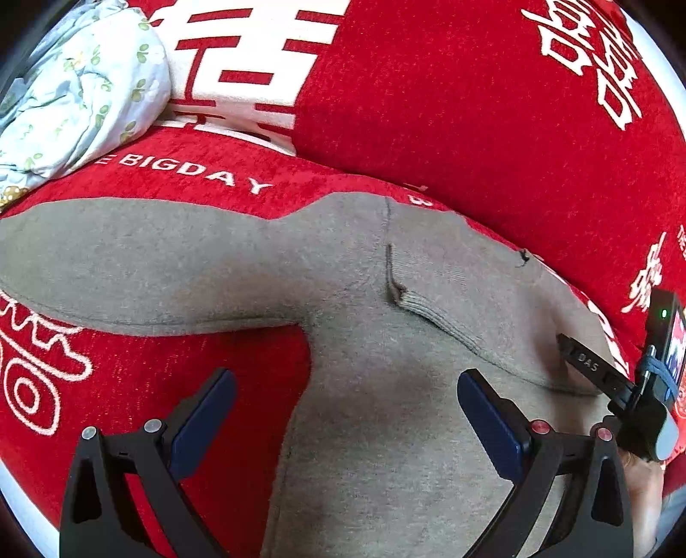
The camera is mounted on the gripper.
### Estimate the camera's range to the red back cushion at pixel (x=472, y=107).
0.228m, roughly.

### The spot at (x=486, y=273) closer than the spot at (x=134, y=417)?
no

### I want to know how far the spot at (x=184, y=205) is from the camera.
Roughly 0.197m from the viewpoint.

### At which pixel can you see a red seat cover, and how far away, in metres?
(x=214, y=356), 0.143m

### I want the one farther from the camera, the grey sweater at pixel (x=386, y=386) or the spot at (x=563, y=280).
The spot at (x=563, y=280) is further.

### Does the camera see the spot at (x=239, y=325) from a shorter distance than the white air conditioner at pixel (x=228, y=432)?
I'd need a view that shows the white air conditioner, and this one doesn't.

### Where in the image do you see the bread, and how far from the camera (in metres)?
I can't tell, because I don't see any bread.

